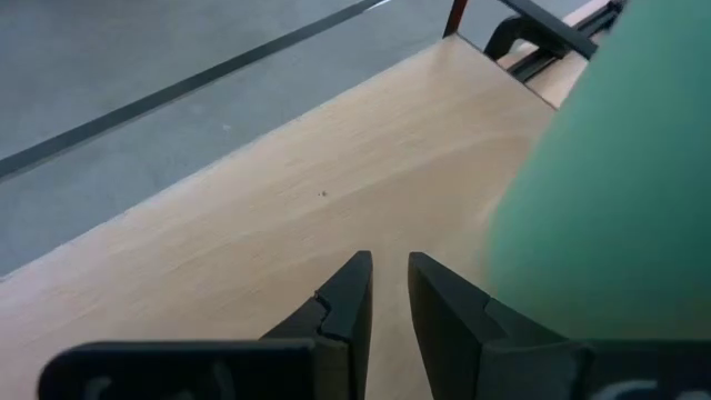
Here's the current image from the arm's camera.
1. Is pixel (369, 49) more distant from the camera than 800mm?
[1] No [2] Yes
2
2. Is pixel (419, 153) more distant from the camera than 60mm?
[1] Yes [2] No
1
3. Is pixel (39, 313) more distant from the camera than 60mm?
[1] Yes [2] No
1
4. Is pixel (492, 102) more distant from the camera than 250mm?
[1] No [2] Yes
1
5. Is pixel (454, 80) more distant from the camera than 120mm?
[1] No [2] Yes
2
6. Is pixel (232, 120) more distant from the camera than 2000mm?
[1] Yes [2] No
2
